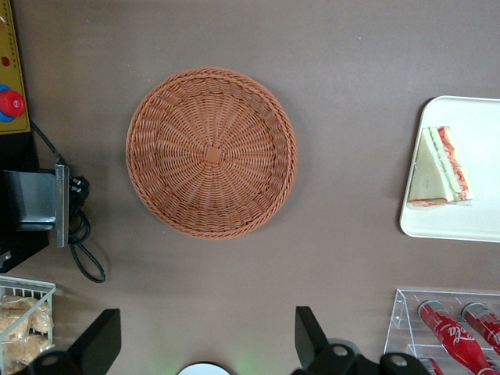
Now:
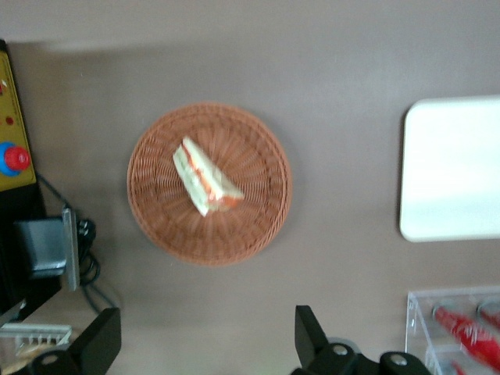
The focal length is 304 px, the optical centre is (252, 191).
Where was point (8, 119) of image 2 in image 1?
[4, 59]
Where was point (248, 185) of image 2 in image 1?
[251, 160]
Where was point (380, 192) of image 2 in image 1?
[385, 184]
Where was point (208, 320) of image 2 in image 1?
[195, 292]
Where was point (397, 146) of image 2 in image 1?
[409, 138]
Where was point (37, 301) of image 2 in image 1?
[22, 254]
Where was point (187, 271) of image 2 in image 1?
[179, 241]
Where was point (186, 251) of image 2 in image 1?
[180, 221]
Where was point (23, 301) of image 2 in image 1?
[8, 253]
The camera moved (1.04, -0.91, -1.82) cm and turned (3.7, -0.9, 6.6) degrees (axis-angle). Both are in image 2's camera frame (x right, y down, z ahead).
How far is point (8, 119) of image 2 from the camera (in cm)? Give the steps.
Same point in image 1: (4, 59)
Lens distortion: small
Without the rotation = (4, 59) rotated by (-3.7, 0.9, -6.6) degrees = (5, 111)
Shift in y = 111 - 119 = -8 px, too small to triangulate
Depth by eye ~ 52.0 cm
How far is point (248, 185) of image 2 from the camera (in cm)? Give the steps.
Same point in image 1: (251, 160)
Lens distortion: small
Without the rotation = (251, 160) rotated by (-3.7, 0.9, -6.6) degrees = (253, 180)
Shift in x = 253 - 248 = 5 px, too small to triangulate
Depth by eye ~ 58.0 cm
